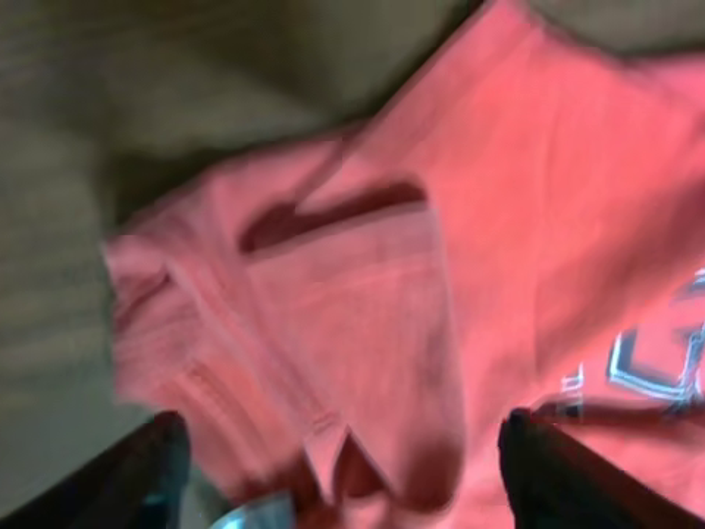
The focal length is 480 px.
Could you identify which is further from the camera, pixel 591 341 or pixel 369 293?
pixel 591 341

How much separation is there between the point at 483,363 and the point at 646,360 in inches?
2.89

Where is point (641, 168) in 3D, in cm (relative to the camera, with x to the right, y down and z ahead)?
(10.7, -3.6, 17.8)

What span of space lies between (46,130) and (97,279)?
0.163 ft

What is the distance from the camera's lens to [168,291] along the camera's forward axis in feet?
0.513

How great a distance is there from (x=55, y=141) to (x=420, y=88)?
0.382 ft

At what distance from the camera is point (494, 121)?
16.4 cm

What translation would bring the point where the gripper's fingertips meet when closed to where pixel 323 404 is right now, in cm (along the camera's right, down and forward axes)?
(-0.8, 1.8, 8.2)

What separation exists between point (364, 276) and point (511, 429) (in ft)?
0.281

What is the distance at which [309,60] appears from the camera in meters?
0.150

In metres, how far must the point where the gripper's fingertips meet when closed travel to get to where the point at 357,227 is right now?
0.082

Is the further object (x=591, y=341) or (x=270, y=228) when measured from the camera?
(x=591, y=341)

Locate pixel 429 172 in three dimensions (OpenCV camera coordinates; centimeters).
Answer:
(2.6, -3.2, 16.5)

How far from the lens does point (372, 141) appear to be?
0.159 meters

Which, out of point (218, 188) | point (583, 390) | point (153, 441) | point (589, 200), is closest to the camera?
point (153, 441)

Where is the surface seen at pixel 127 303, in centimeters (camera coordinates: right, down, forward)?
(-7.5, 1.3, 15.7)

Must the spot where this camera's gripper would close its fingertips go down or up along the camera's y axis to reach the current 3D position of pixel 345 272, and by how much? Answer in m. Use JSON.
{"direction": "up", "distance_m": 0.031}

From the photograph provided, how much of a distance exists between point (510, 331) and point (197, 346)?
0.117m

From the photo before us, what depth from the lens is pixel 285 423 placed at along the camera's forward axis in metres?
0.179

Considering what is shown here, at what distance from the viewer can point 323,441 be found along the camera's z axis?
0.182 metres

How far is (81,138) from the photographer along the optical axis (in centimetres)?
14.5

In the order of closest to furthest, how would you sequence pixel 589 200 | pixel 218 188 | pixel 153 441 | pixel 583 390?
pixel 153 441 → pixel 218 188 → pixel 589 200 → pixel 583 390

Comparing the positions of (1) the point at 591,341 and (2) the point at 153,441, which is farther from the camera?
(1) the point at 591,341

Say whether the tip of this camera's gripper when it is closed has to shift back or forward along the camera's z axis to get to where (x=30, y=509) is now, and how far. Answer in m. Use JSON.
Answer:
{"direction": "back", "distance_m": 0.037}

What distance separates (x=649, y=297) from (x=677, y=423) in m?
0.066

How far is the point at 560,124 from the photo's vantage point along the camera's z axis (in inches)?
6.59

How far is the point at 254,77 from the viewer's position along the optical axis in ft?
0.489
